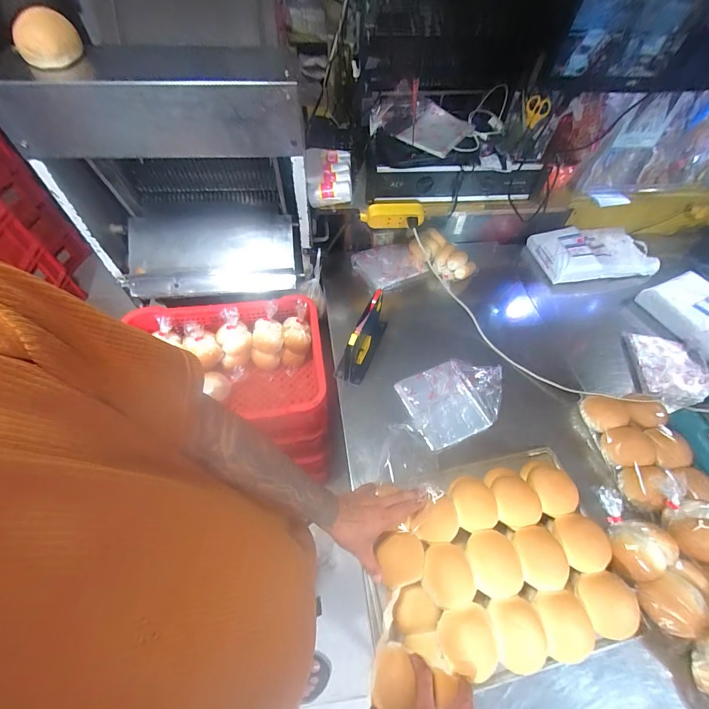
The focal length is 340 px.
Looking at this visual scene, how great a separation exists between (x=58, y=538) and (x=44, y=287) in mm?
170

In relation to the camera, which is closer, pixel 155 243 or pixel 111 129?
pixel 111 129

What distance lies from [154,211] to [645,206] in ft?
4.929

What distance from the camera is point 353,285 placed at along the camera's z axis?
1.061 m

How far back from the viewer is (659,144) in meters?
0.916

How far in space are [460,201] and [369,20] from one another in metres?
0.434

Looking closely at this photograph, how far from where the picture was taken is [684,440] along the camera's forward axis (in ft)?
2.426

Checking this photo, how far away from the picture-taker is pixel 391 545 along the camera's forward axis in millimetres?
570

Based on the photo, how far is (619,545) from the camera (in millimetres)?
604

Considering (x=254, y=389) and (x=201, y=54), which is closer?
(x=201, y=54)

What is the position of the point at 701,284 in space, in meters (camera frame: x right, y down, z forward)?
(0.977, -0.196, 0.958)

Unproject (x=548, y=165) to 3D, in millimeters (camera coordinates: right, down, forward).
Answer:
(488, -477, 857)

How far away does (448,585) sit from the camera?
0.546 meters

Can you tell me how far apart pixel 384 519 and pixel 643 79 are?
954 millimetres

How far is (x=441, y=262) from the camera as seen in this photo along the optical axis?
3.281ft

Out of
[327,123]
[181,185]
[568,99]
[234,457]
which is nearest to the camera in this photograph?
[234,457]

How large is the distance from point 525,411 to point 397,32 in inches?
35.41

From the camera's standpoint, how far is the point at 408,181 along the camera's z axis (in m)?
0.856

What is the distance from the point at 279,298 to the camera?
3.213ft

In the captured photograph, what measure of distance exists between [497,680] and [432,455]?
359 millimetres

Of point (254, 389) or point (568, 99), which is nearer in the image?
point (568, 99)

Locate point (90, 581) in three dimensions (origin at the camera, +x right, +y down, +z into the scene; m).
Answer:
(-0.150, 0.129, 0.192)

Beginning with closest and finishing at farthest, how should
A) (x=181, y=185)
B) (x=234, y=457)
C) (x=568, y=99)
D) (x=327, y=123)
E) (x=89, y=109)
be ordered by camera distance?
1. (x=234, y=457)
2. (x=89, y=109)
3. (x=568, y=99)
4. (x=181, y=185)
5. (x=327, y=123)
